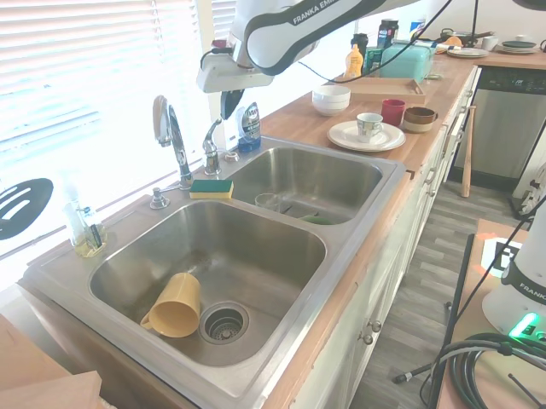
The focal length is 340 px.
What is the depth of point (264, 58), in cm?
57.6
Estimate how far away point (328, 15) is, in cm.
51.5
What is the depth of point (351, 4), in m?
0.50
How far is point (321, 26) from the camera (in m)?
0.53
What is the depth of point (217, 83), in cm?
73.4
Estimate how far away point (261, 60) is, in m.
0.58
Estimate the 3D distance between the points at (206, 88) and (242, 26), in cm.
14.4
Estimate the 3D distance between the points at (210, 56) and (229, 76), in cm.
6.4
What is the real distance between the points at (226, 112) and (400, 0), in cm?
45.5
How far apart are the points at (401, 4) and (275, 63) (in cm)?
21.3
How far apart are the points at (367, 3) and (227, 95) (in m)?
0.39
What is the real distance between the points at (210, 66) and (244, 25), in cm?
10.3
